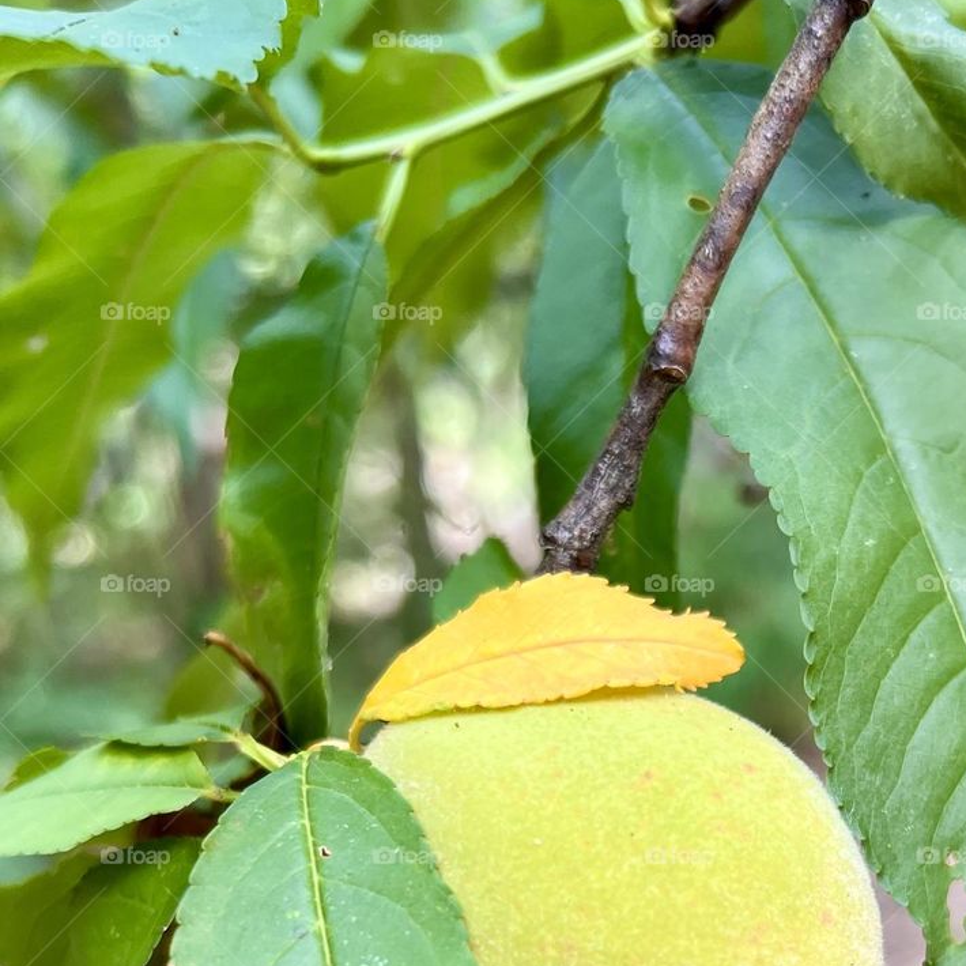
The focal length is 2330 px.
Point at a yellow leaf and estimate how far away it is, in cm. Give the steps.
Pixel: (548, 651)
Edge pixels: (381, 675), (727, 629)
Size in pixels = sqrt((727 - 381)^2 + (675 - 629)^2) = 349 px
Real size: about 3.2 cm
Depth = focal length * real size / size in pixels = 2330 * 3.2 / 349 = 21.4 cm
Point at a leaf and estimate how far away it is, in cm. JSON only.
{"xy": [947, 622], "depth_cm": 21.9}
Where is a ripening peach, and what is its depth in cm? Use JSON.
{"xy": [660, 946], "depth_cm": 20.1}
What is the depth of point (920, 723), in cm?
21.6
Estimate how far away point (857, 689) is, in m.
0.22
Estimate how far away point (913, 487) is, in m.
0.22
